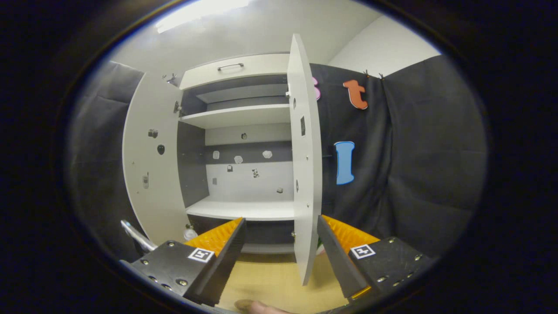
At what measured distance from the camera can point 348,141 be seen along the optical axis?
81.8cm

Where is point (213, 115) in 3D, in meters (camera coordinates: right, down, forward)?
(-0.258, -0.201, 0.476)

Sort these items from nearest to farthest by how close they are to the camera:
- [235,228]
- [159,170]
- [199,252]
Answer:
[199,252] → [235,228] → [159,170]

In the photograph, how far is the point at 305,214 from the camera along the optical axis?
0.246 meters

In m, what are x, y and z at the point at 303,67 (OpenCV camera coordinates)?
(0.043, -0.190, 0.196)

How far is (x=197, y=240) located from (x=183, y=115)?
594 mm

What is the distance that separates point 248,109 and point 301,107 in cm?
27.4

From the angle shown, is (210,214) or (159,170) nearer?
(159,170)

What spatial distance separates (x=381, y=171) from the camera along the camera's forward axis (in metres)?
0.832

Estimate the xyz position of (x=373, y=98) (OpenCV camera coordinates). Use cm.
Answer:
(73.1, -54.7, 80.7)

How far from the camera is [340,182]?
825 millimetres

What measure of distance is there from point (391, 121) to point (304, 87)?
1.059 meters

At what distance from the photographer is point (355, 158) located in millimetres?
838

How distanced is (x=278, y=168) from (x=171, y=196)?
53.8 centimetres

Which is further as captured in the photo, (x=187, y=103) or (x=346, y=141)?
(x=346, y=141)

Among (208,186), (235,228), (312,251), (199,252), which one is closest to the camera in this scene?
(199,252)

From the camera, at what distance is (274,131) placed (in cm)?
72.5

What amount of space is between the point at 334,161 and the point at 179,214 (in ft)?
2.870

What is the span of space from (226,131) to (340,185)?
78.4cm

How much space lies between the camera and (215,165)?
2.359 feet

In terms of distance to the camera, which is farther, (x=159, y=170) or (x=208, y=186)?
(x=208, y=186)

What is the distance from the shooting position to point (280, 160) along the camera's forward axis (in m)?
0.736

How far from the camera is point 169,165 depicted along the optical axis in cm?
39.1
